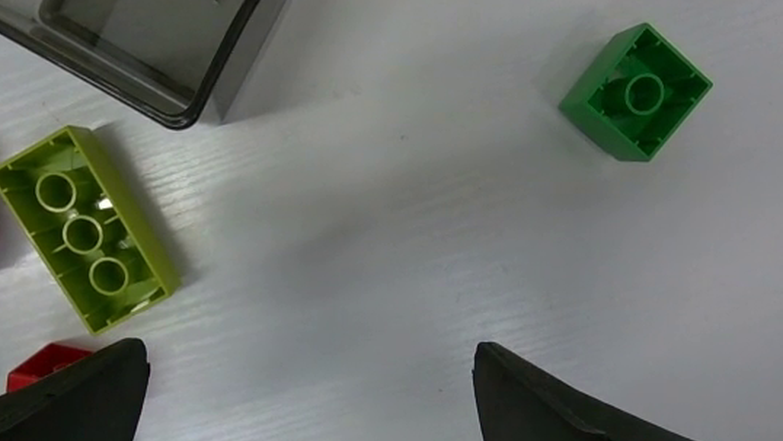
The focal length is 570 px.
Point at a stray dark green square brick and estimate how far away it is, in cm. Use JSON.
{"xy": [639, 90], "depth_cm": 19.1}
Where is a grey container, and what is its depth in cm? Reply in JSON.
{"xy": [121, 10], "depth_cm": 19.3}
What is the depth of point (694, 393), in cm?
23.2
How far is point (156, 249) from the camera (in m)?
0.203
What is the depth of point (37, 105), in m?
0.199
